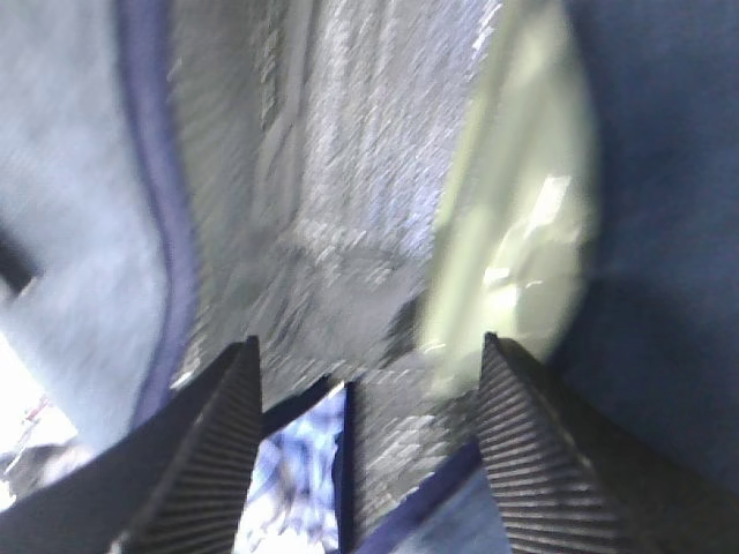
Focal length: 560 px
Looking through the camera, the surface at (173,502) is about 7.1 cm away.
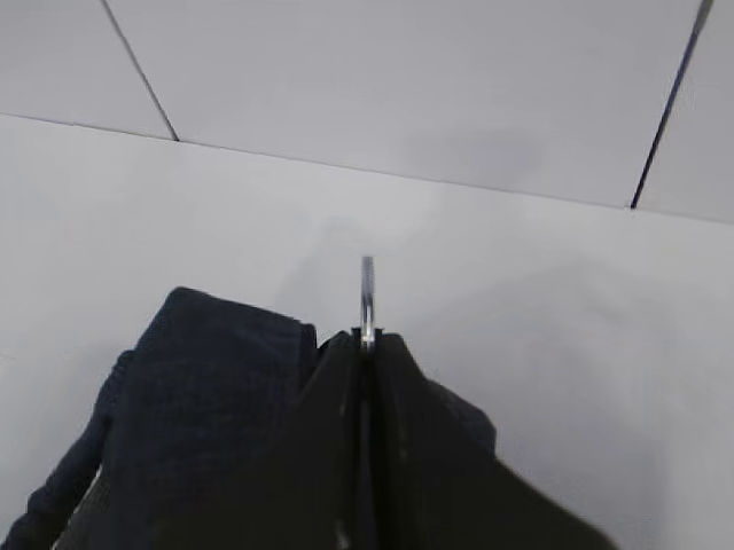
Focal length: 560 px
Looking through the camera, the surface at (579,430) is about 32.0 cm away.
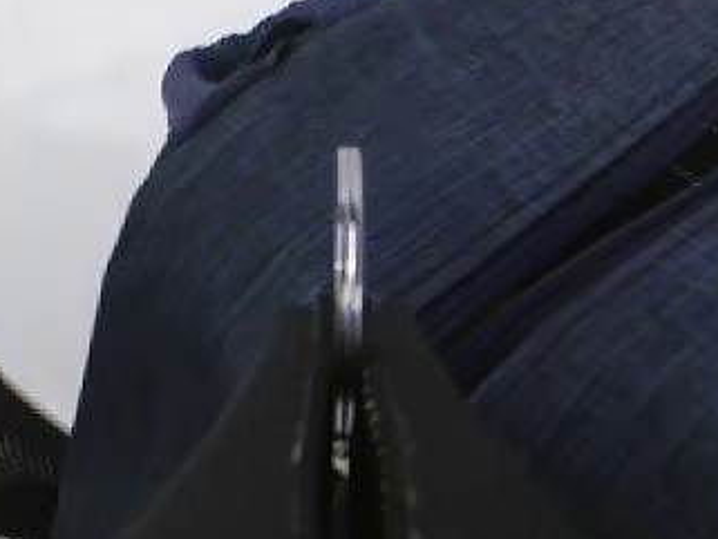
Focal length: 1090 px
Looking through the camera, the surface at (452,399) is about 9.6 cm away.
